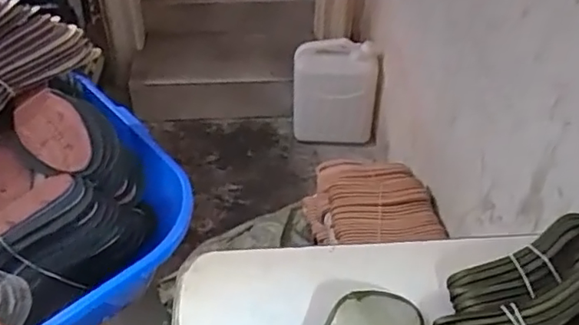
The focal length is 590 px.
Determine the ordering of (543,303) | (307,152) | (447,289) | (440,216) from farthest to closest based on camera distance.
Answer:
(307,152) → (440,216) → (447,289) → (543,303)

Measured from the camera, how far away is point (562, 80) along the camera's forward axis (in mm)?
862

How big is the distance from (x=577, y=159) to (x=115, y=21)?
1.711 m

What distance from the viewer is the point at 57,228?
0.719 m

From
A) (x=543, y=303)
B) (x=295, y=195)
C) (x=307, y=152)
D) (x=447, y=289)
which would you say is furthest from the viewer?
(x=307, y=152)

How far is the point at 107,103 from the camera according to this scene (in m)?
0.925

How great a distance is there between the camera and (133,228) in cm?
83.3

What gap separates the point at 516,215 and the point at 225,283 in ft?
1.877

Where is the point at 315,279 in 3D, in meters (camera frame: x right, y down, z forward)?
(0.030, 0.133, 0.666)

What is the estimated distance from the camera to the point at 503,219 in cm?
103.4

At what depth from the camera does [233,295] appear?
0.650 meters

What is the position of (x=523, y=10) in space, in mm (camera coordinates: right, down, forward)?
(396, -258, 994)

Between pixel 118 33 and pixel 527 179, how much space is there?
1.614 meters

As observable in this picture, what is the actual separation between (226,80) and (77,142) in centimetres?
133.3

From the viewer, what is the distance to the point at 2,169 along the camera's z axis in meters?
0.769

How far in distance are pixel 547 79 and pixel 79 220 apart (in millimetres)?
712

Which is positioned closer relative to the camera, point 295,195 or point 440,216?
point 440,216

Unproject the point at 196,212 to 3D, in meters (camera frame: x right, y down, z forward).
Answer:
(-0.287, 0.156, 1.821)

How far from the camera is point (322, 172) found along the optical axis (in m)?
1.580

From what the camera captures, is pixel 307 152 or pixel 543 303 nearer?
pixel 543 303

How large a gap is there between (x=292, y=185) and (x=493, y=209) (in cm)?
82.0

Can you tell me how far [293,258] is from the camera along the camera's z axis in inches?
26.98

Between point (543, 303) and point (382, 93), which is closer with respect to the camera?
point (543, 303)
